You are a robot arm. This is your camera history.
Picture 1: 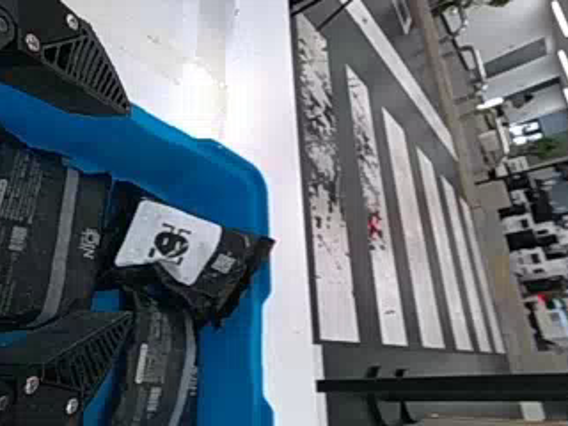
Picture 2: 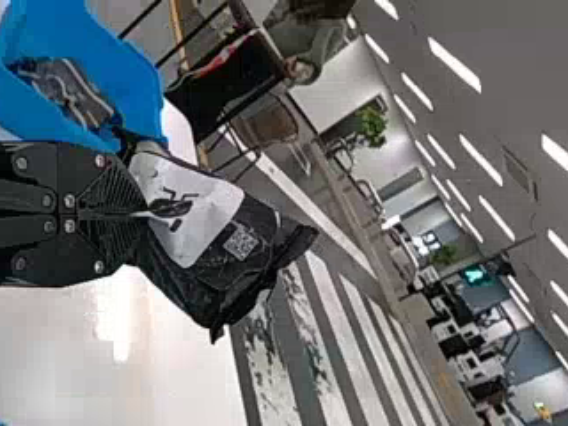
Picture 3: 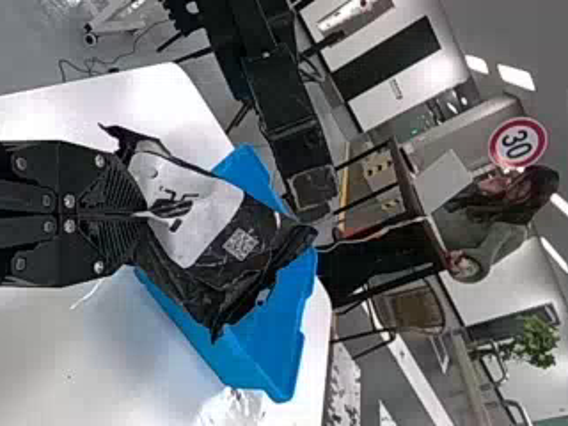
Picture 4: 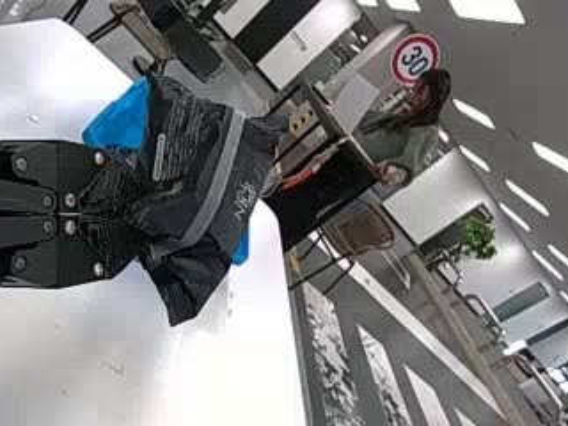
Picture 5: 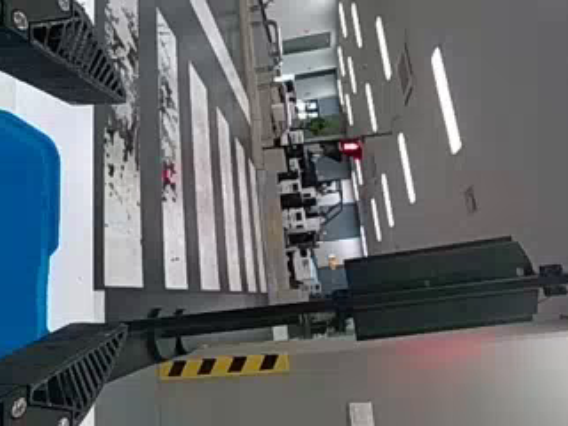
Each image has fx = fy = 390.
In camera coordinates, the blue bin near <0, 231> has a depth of 1.2 feet.
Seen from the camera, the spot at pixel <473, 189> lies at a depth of 13.5 feet.
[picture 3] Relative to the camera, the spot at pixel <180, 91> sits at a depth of 2.1 feet.
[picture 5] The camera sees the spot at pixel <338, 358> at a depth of 7.2 feet.
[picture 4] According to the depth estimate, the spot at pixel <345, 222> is 9.2 feet from the camera.
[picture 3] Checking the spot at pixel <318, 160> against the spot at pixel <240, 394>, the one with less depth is the spot at pixel <318, 160>.
